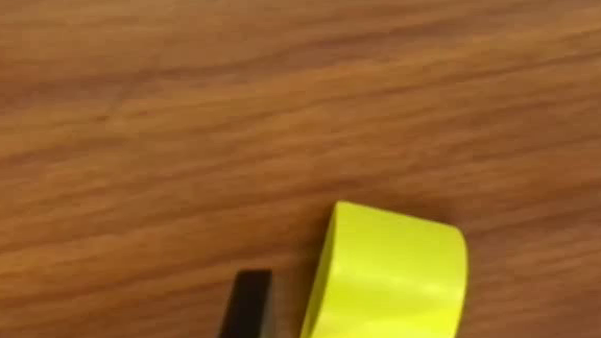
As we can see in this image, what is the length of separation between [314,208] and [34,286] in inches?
2.66

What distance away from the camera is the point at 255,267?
0.600ft

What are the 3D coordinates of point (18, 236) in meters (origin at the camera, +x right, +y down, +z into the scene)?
(-0.064, 0.016, 0.180)

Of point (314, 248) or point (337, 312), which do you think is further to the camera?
point (314, 248)

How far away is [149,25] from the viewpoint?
174 millimetres

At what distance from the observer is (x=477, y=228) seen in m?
0.18

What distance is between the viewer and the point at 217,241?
0.597 feet

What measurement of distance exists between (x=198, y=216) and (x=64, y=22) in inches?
2.03

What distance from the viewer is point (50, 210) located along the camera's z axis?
17.9 centimetres

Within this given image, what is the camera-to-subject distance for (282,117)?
0.18m

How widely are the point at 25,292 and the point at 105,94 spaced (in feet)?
0.17

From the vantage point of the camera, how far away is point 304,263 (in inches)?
7.21

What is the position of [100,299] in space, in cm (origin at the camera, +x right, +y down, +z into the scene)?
(-4.7, 3.1, 18.3)

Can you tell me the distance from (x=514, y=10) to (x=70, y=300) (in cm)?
12.4

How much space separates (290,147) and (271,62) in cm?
2.0

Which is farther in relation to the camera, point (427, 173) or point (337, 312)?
point (427, 173)

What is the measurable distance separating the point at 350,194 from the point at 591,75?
0.209 ft

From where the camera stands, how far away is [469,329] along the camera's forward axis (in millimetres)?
187

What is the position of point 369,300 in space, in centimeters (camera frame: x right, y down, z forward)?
(1.5, 2.8, 15.9)

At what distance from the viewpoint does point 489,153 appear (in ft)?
0.59
